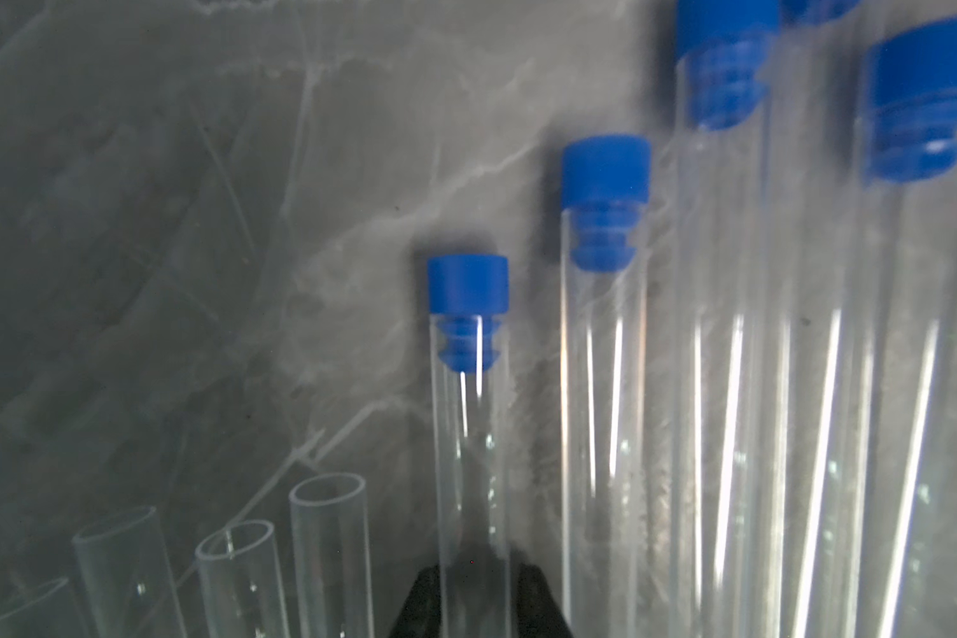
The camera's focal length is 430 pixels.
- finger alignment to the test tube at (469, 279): 0.004 m left; 0.062 m up.
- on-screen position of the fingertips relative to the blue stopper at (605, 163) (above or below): Below.
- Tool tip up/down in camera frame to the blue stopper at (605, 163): Up.
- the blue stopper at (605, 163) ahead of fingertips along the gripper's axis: 0.016 m.
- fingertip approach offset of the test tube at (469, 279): 0.015 m.
